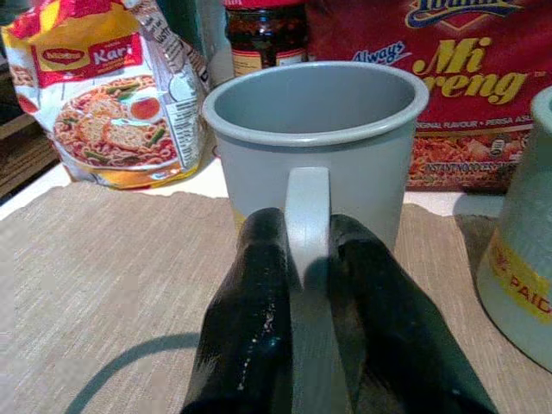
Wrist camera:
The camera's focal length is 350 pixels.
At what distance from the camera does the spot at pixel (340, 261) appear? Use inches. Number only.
3.1
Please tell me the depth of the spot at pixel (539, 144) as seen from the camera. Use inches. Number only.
4.1
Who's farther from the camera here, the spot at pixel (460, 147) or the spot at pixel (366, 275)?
spot at pixel (460, 147)
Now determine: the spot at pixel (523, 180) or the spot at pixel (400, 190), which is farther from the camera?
spot at pixel (400, 190)
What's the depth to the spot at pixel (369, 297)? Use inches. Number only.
2.5
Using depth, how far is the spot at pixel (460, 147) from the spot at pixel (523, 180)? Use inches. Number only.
3.1
